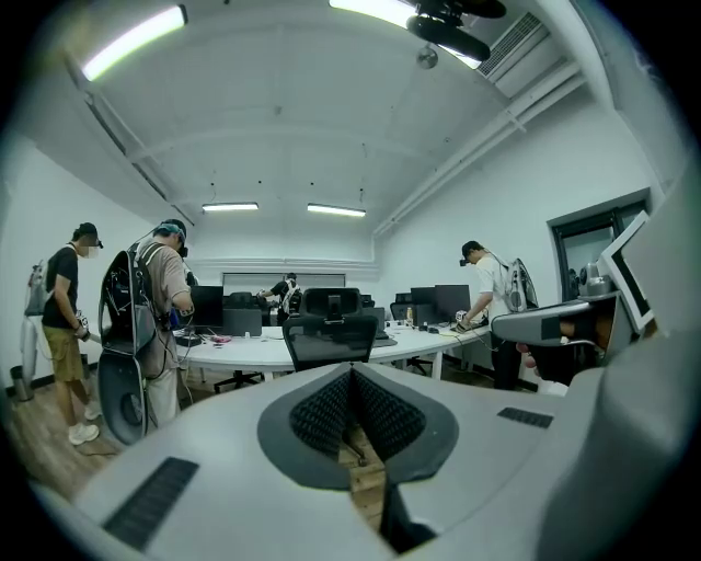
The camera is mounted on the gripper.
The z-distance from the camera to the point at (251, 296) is 2.03 m.
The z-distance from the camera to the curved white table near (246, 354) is 0.89 m.
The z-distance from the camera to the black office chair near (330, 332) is 0.82 m.
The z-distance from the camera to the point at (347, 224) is 4.56 m.
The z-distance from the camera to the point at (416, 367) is 2.21 m.
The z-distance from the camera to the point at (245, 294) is 2.02 m.
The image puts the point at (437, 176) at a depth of 2.15 m.
